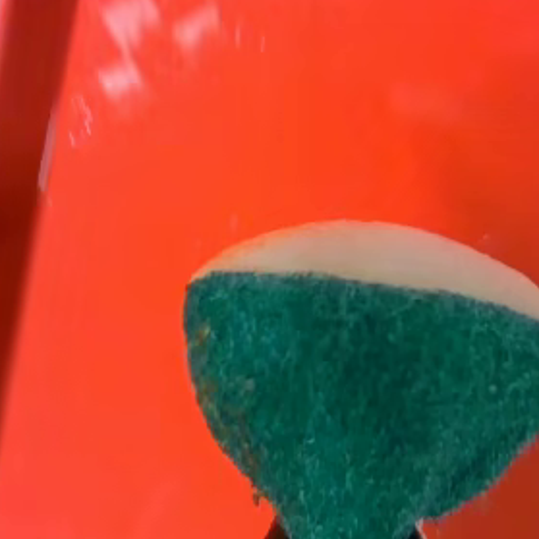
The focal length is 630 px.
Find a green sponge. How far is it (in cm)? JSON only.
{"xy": [381, 391], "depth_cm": 7.0}
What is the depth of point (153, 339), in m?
0.162
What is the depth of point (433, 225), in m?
0.169
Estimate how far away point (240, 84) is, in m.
0.159
